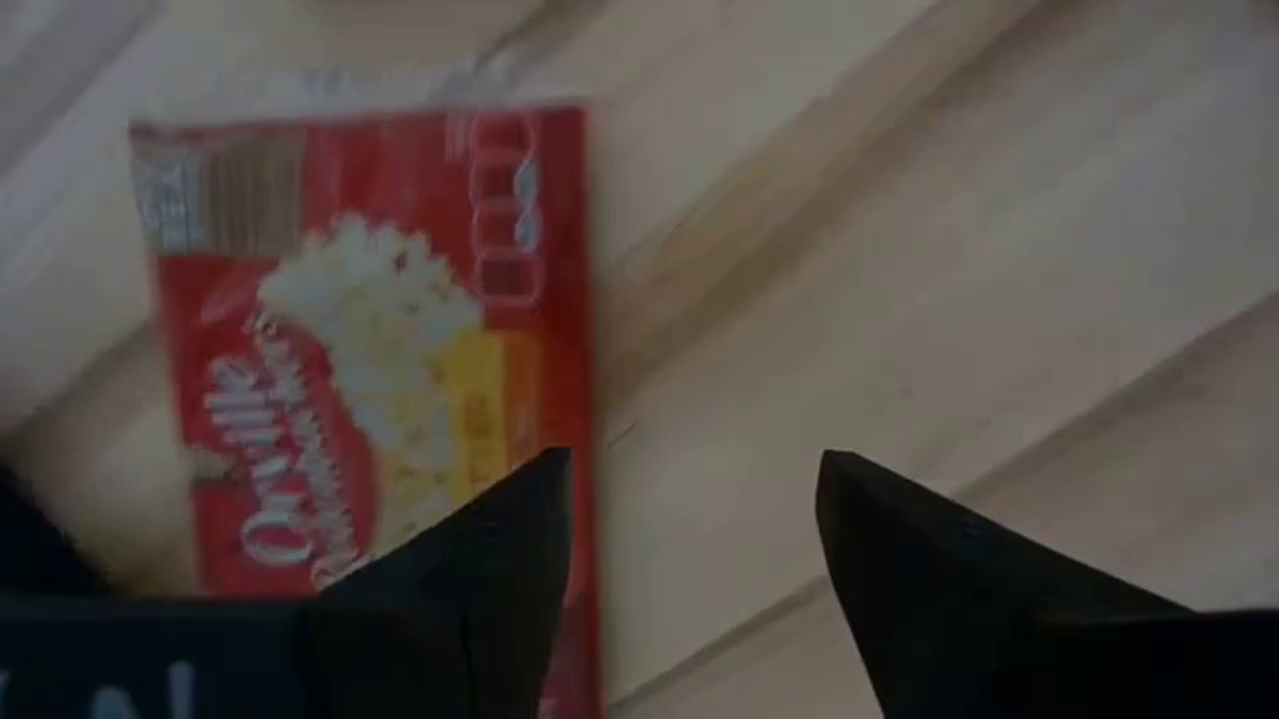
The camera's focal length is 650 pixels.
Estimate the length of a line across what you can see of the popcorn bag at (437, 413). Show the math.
Real size ≈ 10.1 cm
Edges: (181, 420), (589, 409)
Apparent size = √((589 - 181)² + (420 - 409)²) = 408 px
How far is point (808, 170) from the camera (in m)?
0.14
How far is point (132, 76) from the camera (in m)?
0.15
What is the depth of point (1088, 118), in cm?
13.6
